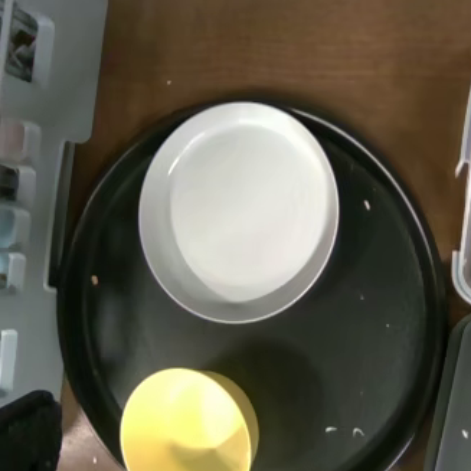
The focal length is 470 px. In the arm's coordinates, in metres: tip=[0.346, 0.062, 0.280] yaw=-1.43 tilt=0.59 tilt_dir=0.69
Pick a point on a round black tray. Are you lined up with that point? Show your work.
Round black tray: pixel (334, 363)
Spot straight below the gripper: (404, 313)
Offset right in the image ~ -0.056 m
Offset up in the image ~ -0.043 m
Image right, in the arm's axes = (cos(yaw), sin(yaw)) = (cos(-1.43), sin(-1.43)) = (0.140, -0.990)
Image up, in the arm's axes = (-sin(yaw), cos(yaw)) = (0.990, 0.140)
Move = offset right * image right + offset up * image up = -0.056 * (0.140, -0.990) + (-0.043) * (0.990, 0.140) = (-0.050, 0.049) m
Goal = tip + move = (0.346, 0.062) + (-0.050, 0.049) = (0.296, 0.111) m
Distance to move = sqrt((-0.050)**2 + 0.049**2) = 0.070 m
Lined up (within 0.02 m)? 0.070 >= 0.02, so no
